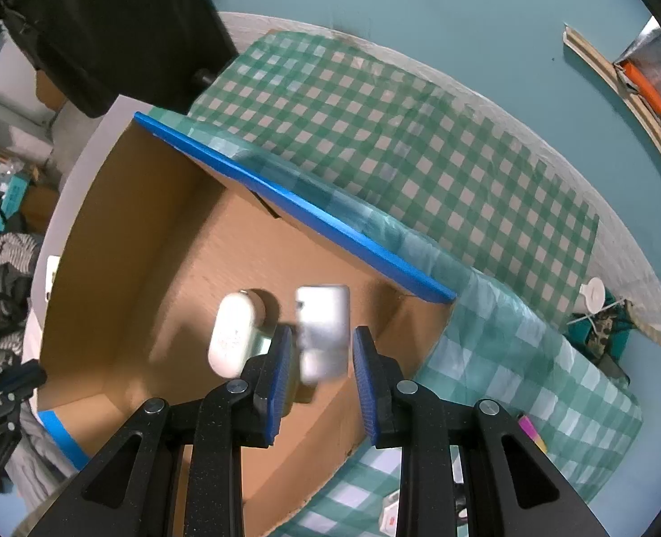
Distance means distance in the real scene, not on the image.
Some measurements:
Q: Can you measure point (189,104) to point (410,254)?
A: approx. 111.2 cm
Q: which of point (410,254) and point (534,211) does the camera see from farther away
A: point (534,211)
Q: I want to know how far point (412,150) is from the camera.
A: approx. 55.7 cm
Q: what is distance between point (347,441) and point (412,150)
A: approx. 58.6 cm
Q: depth of point (347,441)
A: approx. 11.8 cm
Q: Taking point (355,246) as the closer one, how much farther is point (189,104)?
A: approx. 74.5 cm
